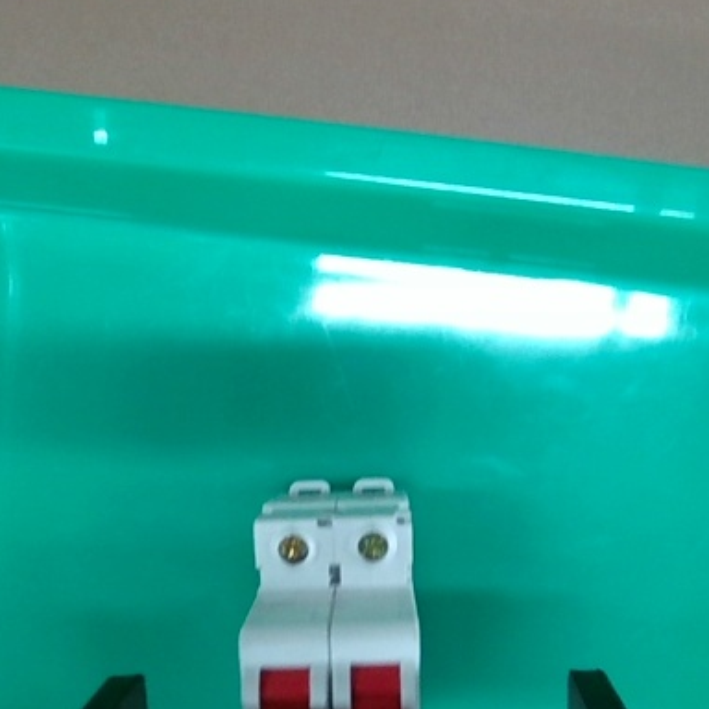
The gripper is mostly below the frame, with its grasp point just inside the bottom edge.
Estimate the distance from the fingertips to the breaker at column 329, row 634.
about 0.019 m
